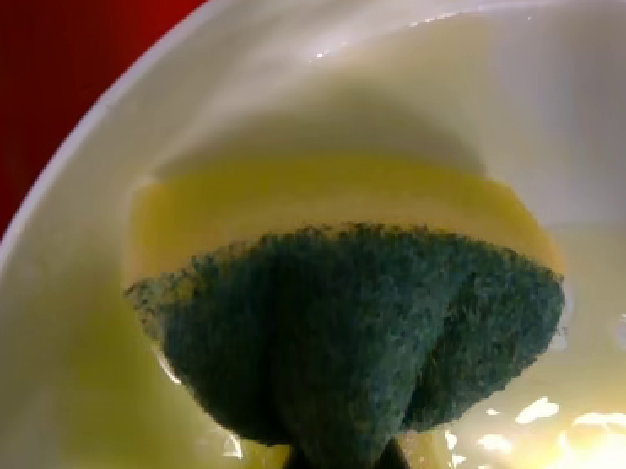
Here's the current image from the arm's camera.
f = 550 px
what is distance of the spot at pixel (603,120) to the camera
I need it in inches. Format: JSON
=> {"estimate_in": 3.4}
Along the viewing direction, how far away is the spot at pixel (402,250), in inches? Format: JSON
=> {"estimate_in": 2.7}
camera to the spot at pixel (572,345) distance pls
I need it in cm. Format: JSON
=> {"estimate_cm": 9.6}
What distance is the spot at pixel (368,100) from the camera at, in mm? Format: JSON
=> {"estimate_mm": 83}
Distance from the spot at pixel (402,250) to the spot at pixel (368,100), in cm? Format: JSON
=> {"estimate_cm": 2.7}
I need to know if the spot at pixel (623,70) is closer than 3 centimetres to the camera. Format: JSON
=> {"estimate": false}
